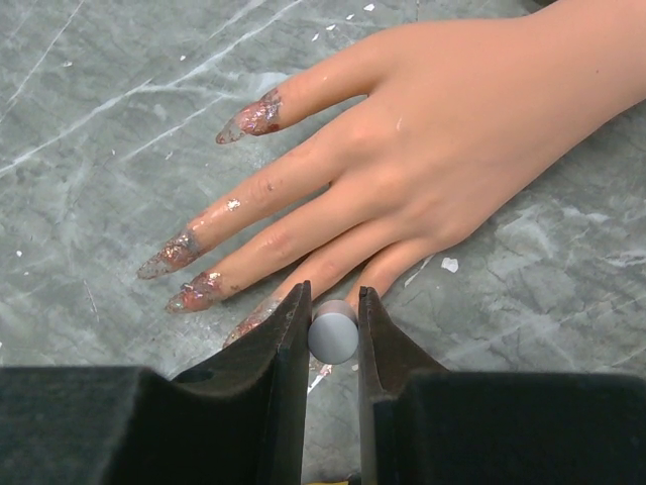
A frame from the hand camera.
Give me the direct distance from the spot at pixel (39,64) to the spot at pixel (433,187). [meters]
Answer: 0.216 m
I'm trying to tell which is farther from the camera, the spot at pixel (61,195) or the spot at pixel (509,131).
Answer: the spot at pixel (61,195)
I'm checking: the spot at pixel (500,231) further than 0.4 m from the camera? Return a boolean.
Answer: false
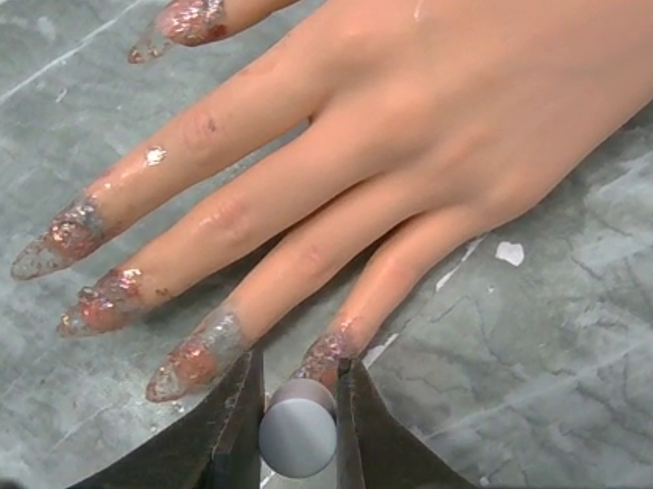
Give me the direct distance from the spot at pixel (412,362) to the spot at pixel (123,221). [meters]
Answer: 0.083 m
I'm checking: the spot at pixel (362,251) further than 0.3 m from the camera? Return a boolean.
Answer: false
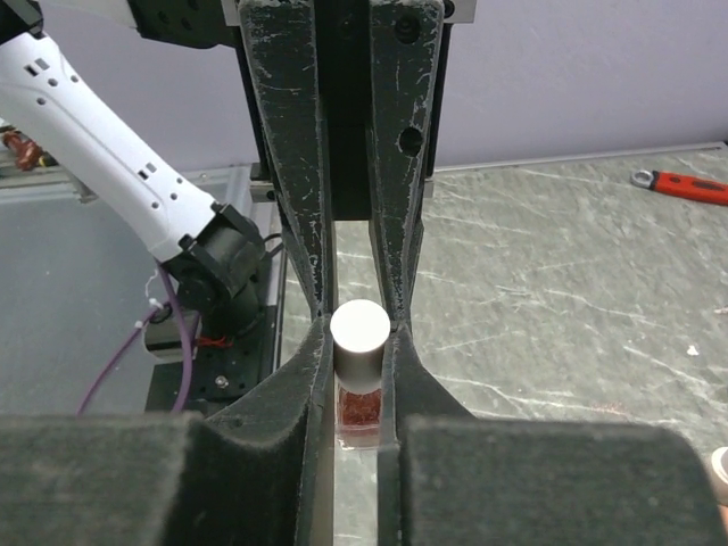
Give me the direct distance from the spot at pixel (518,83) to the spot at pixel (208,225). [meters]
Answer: 0.481 m
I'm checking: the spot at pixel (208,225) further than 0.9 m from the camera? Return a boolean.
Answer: false
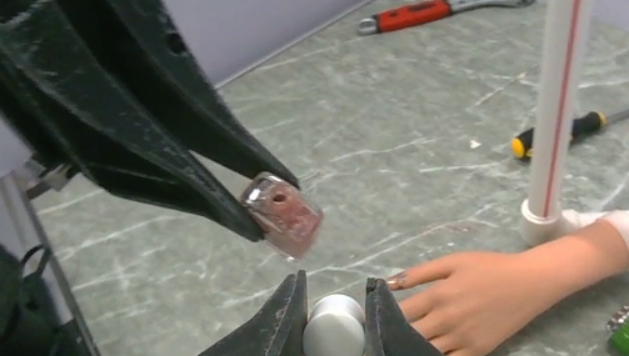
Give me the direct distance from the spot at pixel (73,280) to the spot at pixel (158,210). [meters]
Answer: 0.115 m
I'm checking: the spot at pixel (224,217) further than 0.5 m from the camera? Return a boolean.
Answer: false
